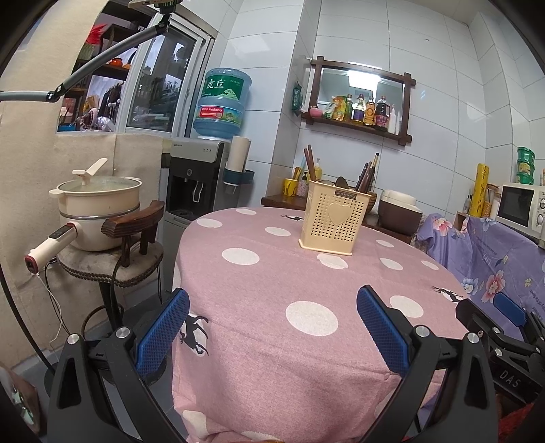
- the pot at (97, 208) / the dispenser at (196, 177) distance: 601mm
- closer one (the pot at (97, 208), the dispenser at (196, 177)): the pot
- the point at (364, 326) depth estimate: 237mm
